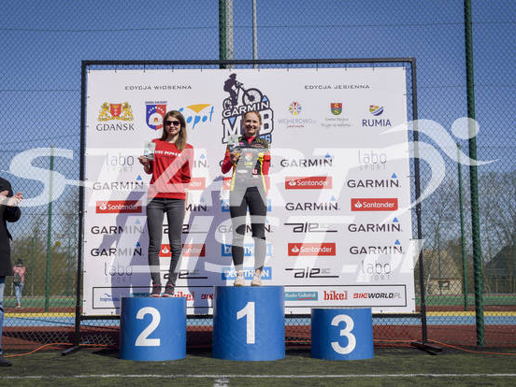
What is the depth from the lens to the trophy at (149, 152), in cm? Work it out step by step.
Edges: (150, 141), (148, 159)
Physical size parallel to the image plane ≈ 16.7 cm
Size in the image = √((150 - 148)² + (159 - 141)²) = 18 px
Focal length ≈ 730 px
Depth = focal length · physical size / size in the image = 730 · 16.7 / 18 = 677.3 cm
